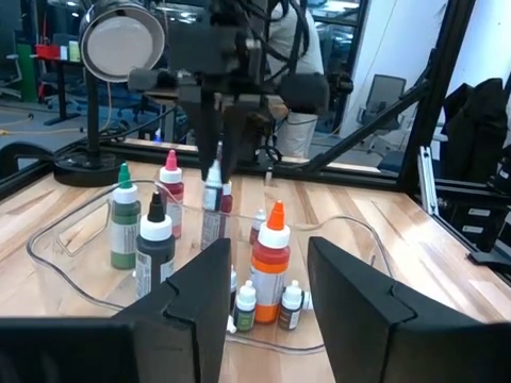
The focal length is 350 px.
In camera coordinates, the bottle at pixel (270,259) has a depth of 12.3 inches.
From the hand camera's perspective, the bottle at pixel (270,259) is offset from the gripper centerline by 4.1 inches down.
